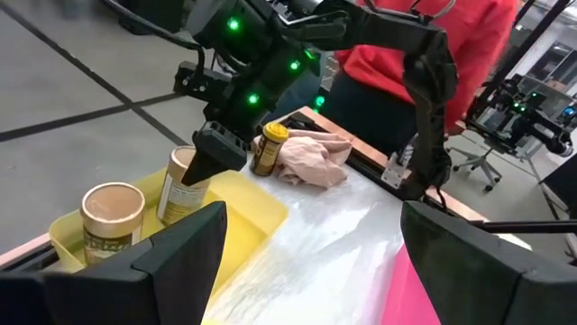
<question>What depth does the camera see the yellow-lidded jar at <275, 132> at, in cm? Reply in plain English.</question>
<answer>Relative to the camera, the yellow-lidded jar at <275, 132> sits at a depth of 55.3 centimeters.</answer>
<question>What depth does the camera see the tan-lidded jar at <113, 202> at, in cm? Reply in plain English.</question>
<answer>Relative to the camera, the tan-lidded jar at <113, 202> sits at a depth of 31.0 centimeters.</answer>
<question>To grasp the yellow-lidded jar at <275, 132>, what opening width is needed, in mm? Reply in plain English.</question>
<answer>The yellow-lidded jar at <275, 132> measures 46 millimeters across.</answer>
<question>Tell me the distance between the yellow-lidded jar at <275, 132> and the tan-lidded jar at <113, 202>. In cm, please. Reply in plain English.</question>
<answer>The direct distance between the yellow-lidded jar at <275, 132> and the tan-lidded jar at <113, 202> works out to 30.9 centimeters.</answer>
